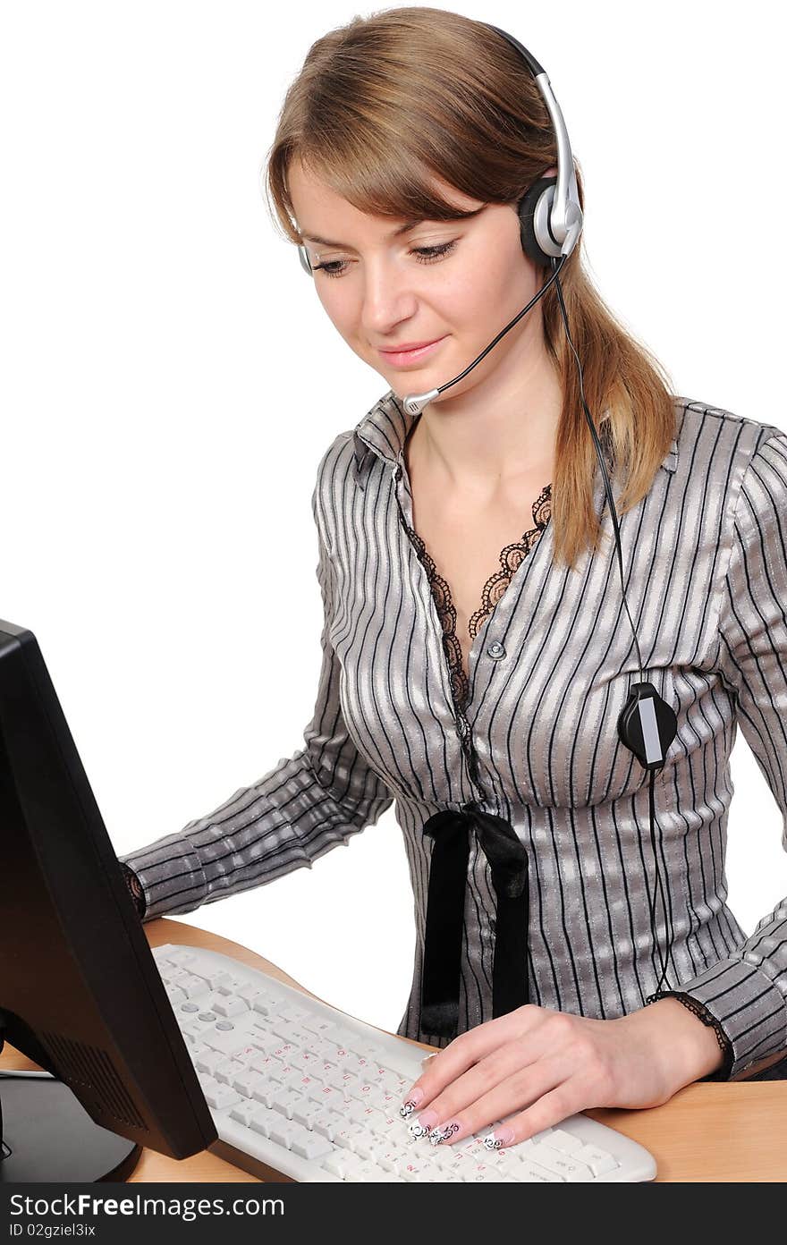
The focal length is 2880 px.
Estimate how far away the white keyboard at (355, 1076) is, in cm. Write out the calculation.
Opposite edges: (152, 953), (655, 1178)
Physical span ≈ 34.2 cm
Apparent span = √((655 − 152)² + (1178 − 953)²) = 551 px
Depth = focal length × physical span / apparent span = 2880 × 34.2 / 551 = 178.8 cm
